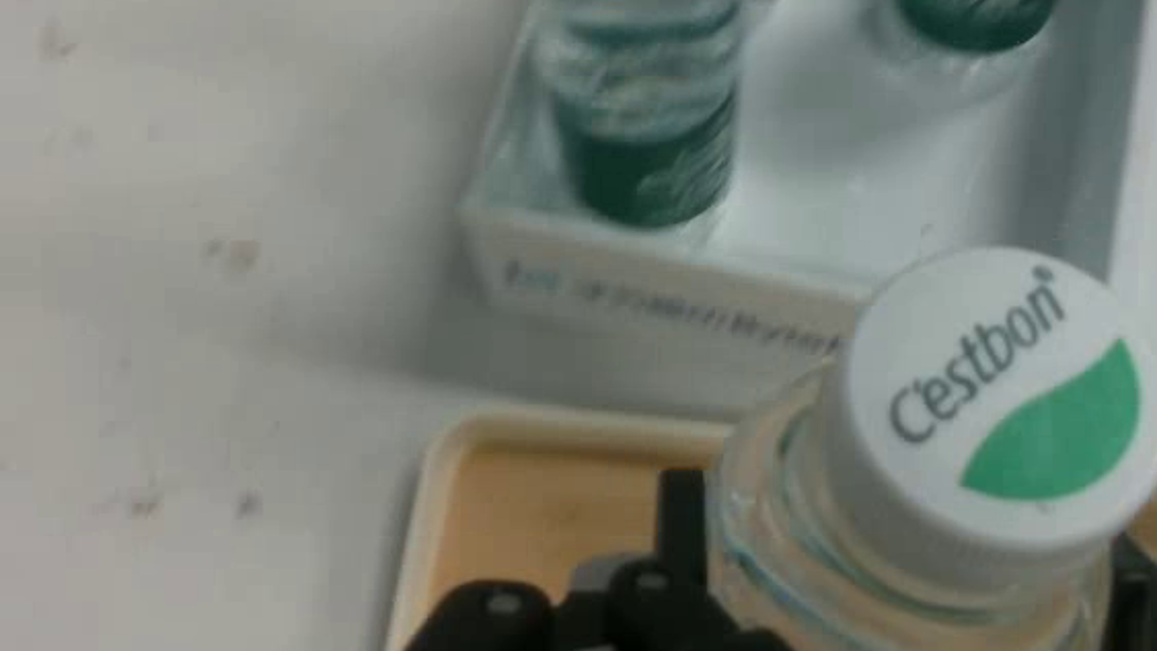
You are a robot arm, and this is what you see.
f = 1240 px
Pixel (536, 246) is 6.3 centimetres above the work surface.
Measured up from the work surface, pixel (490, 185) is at 7.0 centimetres.
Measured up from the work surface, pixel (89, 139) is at 0.0 centimetres.
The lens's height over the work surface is 41.2 centimetres.
